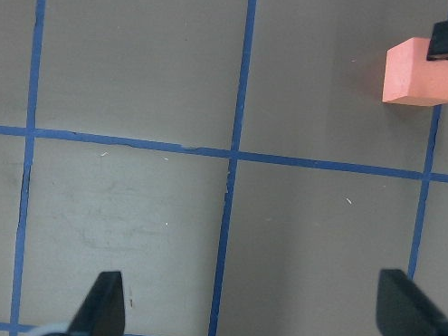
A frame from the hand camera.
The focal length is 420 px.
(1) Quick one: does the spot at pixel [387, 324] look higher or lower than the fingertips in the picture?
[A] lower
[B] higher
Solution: [A]
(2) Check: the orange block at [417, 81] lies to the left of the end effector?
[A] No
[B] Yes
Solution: [A]
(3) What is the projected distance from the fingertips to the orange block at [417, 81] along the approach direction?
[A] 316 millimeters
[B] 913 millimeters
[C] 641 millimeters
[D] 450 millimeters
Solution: [A]
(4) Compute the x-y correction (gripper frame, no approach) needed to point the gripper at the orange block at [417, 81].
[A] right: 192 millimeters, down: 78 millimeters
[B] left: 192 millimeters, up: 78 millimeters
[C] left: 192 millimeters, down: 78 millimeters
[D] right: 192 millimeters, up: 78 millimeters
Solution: [D]
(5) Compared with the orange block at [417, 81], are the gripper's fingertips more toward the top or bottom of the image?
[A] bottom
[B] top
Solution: [A]
